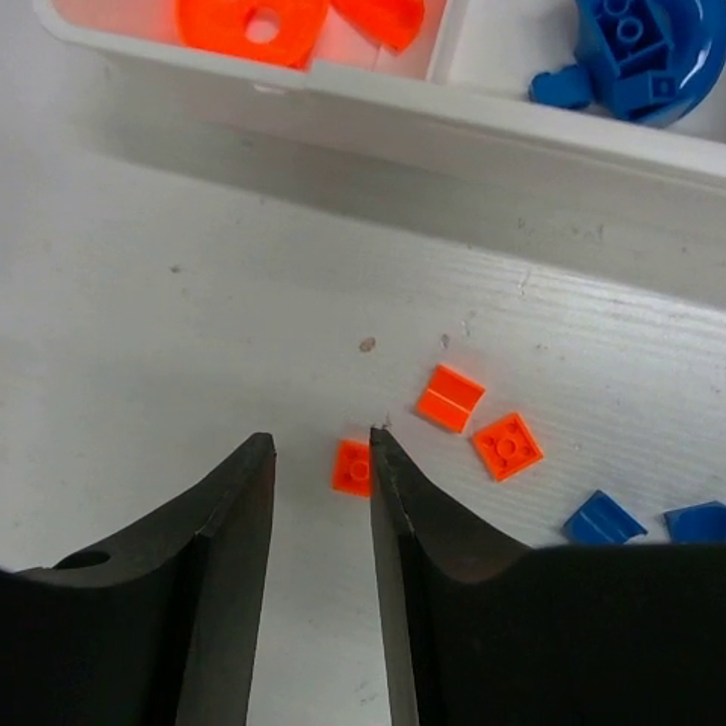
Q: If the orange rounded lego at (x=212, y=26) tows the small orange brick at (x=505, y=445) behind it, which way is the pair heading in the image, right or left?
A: left
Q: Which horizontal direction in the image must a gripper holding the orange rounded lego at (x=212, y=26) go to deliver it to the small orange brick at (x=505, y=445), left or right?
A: right
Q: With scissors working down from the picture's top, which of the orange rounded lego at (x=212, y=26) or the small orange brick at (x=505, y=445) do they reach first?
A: the orange rounded lego
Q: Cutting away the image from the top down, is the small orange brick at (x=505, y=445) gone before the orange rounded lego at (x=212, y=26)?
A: no
